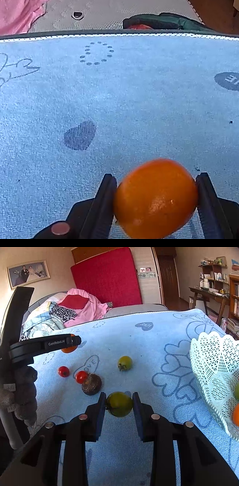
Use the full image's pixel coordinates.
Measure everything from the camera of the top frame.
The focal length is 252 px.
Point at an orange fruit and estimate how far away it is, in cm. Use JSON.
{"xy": [155, 199], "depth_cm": 10.0}
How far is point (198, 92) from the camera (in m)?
0.304
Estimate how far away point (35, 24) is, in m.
1.233
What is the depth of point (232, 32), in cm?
245.1
